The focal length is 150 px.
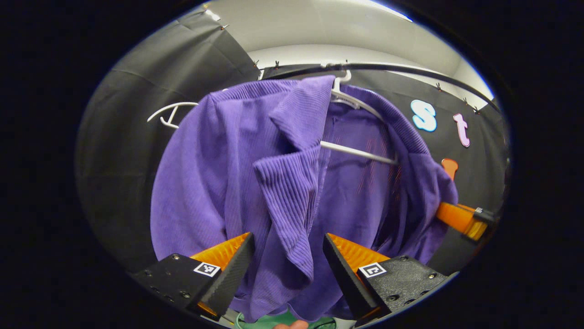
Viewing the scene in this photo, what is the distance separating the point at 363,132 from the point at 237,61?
37.16 inches

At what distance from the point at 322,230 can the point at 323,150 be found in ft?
0.382

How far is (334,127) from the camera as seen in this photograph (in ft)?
0.612

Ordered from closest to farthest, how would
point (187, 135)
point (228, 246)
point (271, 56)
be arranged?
1. point (228, 246)
2. point (187, 135)
3. point (271, 56)

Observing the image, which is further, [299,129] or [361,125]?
[361,125]

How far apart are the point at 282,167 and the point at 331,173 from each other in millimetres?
98

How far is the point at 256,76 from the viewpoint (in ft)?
2.920

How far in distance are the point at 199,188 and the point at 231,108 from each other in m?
0.112

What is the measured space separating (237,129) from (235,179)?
0.205 ft

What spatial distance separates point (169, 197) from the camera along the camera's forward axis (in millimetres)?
126

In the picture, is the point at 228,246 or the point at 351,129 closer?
the point at 228,246

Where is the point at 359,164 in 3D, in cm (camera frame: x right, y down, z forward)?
(9.1, -0.4, 17.9)

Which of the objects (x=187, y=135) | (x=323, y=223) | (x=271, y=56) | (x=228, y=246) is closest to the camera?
(x=228, y=246)

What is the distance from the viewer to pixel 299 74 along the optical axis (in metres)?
0.232

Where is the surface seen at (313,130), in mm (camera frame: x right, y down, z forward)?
(21, -39, 133)

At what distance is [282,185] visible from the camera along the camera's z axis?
0.351 feet

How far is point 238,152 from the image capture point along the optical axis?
0.481ft

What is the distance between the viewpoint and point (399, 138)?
0.527ft

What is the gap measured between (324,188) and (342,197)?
0.087 ft

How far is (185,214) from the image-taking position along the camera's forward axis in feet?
0.419

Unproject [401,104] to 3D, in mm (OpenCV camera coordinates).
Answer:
(685, -440, 630)

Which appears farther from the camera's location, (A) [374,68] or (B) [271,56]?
(B) [271,56]

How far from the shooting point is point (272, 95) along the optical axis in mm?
152
